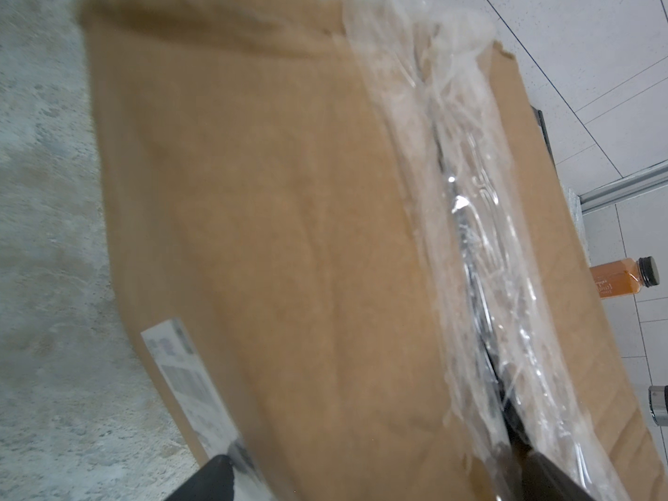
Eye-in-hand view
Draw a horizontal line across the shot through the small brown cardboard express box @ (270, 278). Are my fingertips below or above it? Below
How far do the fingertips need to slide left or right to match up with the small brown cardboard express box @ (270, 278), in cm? Left by 2.0 cm
